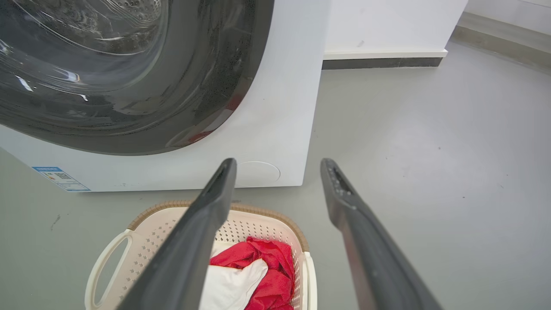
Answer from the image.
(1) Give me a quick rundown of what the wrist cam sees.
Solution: A white front-loading appliance with a big dark round door stands on a grey floor. Below it is a light-coloured perforated basket with red and white fabric inside. Two dark gripper fingers reach in from the bottom of the view.
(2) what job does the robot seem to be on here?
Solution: Handling laundry
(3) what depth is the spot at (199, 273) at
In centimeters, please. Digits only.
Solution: 6.7
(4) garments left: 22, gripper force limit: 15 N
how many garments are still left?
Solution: 22 garments
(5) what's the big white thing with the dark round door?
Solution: Looks like a front-load washing machine
